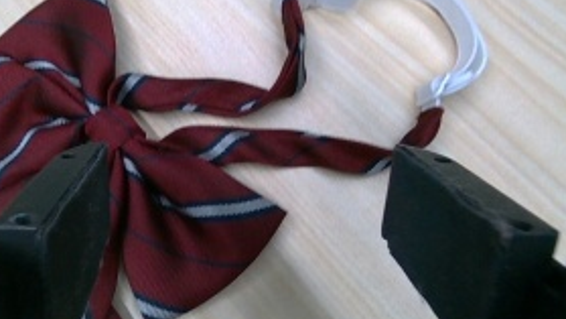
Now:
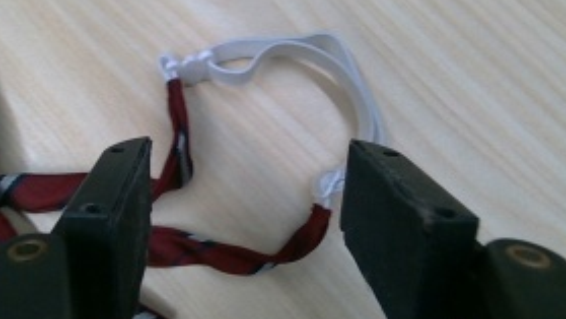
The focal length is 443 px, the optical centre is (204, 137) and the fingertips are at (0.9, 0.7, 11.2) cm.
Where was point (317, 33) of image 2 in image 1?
out of view
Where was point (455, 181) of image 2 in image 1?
[554, 100]
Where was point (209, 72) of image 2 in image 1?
out of view
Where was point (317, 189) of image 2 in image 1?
[426, 94]
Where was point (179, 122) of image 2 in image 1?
[296, 33]
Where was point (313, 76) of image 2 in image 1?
[410, 6]
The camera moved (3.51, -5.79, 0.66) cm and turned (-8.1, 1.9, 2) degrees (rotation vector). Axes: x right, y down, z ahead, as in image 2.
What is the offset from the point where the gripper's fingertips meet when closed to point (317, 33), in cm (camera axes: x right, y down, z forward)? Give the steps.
Match in image 1: out of view, so can't triangulate
Estimated depth ~ 16.1 cm
Right of the camera = (x - centre x) * depth / focal length = (317 - 204) * 16.1 / 443 = 4.1 cm
Down from the camera = (y - centre y) * depth / focal length = (33 - 137) * 16.1 / 443 = -3.8 cm
Offset = (right, down, depth) - fingertips = (4.1, -3.8, 16.1) - (0.9, 0.7, 11.2) = (3.2, -4.5, 4.9) cm
Between the fingers? no
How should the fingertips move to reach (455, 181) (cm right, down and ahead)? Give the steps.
Match in image 1: (554, 100)
Lens distortion: small
Without the rotation = (554, 100) rotated by (8.1, -1.9, -2) degrees = (536, 25)
Disparity in y = 25 - 181 = -156 px
Pixels from centre = 25 - 137 = -112 px
Depth = (focal length * move down - pixels from centre * move ahead) / disparity = (443 * (-5.79) - (-112) * 0.66) / (-156) = (-2564.97 - (-73.92)) / (-156) = -2491.05 / (-156) = 16.0 cm
Right of the camera = (x - centre x) * depth / focal length = (455 - 204) * 16.0 / 443 = 9.1 cm
Down from the camera = (y - centre y) * depth / focal length = (181 - 137) * 16.0 / 443 = 1.6 cm
Offset = (right, down, depth) - fingertips = (9.1, 1.6, 16.0) - (0.9, 0.7, 11.2) = (8.2, 0.9, 4.8) cm
Between the fingers? no
